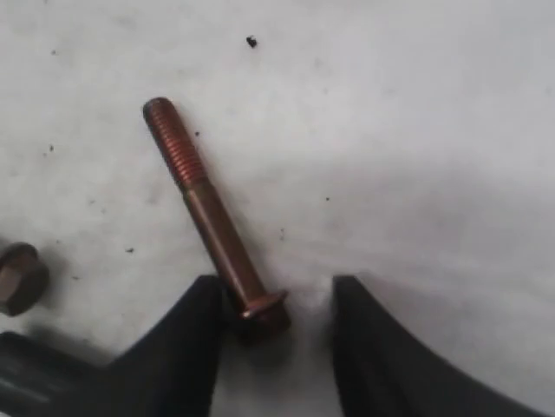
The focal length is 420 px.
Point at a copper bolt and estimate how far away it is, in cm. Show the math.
Position in the image: (211, 214)
Opposite edges: (171, 102), (269, 336)
Span in pixels = sqrt((269 - 171)^2 + (336 - 102)^2) = 254 px
True span ≈ 7.1 cm
Distance from the camera = focal length * true span / span in pixels = 420 * 7.1 / 254 = 11.7 cm
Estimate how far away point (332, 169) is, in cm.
13.0
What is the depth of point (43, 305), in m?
0.122
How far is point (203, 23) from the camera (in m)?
0.134
